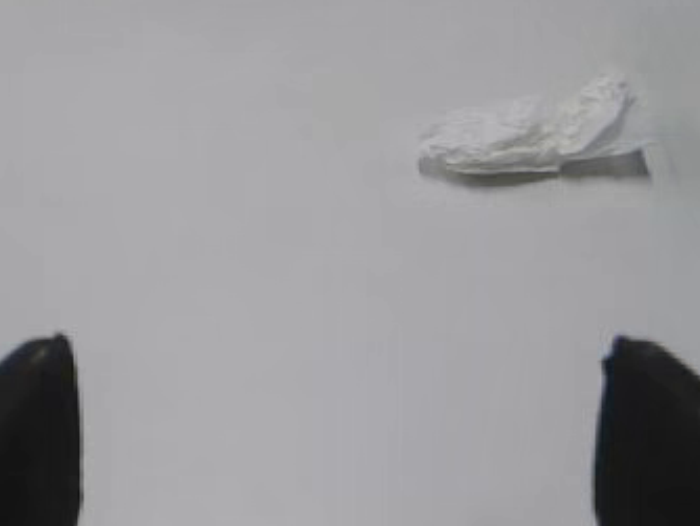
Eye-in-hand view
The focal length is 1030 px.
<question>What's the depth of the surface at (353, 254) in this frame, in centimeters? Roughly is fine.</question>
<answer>44 cm</answer>
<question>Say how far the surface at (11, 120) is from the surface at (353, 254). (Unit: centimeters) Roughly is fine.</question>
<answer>18 cm</answer>
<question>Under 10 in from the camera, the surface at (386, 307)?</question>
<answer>no</answer>
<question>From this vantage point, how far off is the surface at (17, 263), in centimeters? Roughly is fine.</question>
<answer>43 cm</answer>
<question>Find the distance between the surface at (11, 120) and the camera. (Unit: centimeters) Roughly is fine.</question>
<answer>47 cm</answer>
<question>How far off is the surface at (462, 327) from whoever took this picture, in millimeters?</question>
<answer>417 mm</answer>
